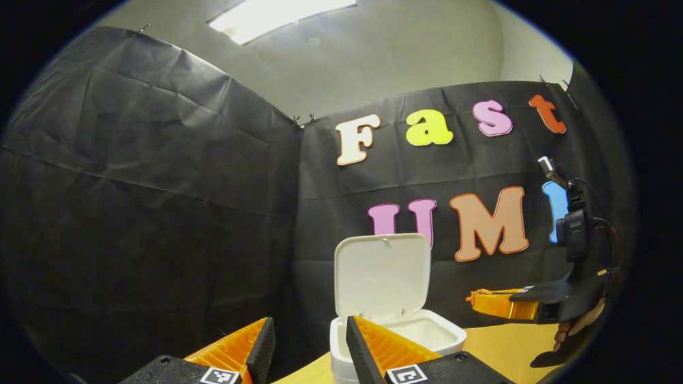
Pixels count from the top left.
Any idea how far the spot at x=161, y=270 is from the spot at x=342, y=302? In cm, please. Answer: 46.0
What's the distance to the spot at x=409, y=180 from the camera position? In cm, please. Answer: 96.5
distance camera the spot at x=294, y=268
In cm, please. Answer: 102.4
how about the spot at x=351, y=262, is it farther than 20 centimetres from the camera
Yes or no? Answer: yes
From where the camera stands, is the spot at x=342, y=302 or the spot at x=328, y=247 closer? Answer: spot at x=342, y=302
